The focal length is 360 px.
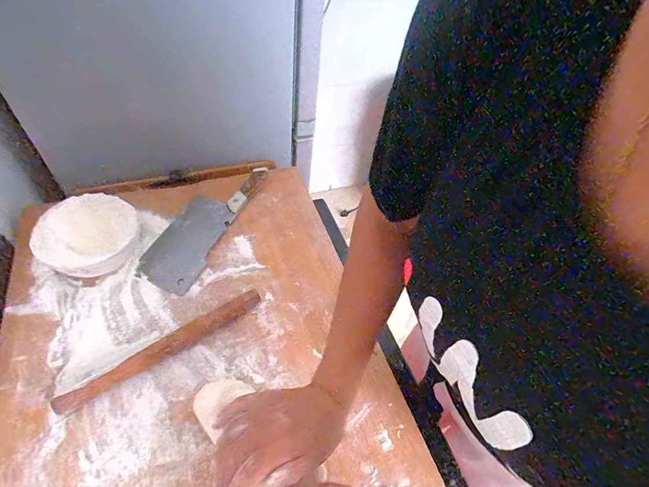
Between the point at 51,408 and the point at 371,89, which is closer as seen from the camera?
the point at 51,408

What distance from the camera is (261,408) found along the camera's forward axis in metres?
0.39

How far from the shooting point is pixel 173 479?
1.373ft

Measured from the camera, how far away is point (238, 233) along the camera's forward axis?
65.5cm

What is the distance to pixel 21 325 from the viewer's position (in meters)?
0.53

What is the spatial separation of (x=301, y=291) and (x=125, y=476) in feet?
1.05

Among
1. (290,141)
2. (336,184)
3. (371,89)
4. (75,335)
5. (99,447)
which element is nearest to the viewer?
(99,447)

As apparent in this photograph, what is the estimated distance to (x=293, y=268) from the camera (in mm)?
617

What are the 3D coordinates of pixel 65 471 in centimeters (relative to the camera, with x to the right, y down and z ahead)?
(-30.0, 26.4, 41.7)

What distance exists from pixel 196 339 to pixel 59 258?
0.22 m

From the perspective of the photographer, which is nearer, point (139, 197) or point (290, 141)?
point (139, 197)

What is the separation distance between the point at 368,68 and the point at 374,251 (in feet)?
4.81

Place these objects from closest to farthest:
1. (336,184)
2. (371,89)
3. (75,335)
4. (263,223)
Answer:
(75,335) < (263,223) < (371,89) < (336,184)

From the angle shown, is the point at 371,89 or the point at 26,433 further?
the point at 371,89

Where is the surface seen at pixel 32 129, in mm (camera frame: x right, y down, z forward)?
(-540, -210, 664)

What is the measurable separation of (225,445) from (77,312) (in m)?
0.34

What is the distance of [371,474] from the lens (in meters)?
0.44

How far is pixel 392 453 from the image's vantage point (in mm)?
454

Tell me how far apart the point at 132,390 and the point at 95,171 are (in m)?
0.54

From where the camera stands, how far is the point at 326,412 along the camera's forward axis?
0.38 metres

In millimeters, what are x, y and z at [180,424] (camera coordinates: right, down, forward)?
(-182, 229, 454)

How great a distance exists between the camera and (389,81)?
1.84m

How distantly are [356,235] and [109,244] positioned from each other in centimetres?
40.6
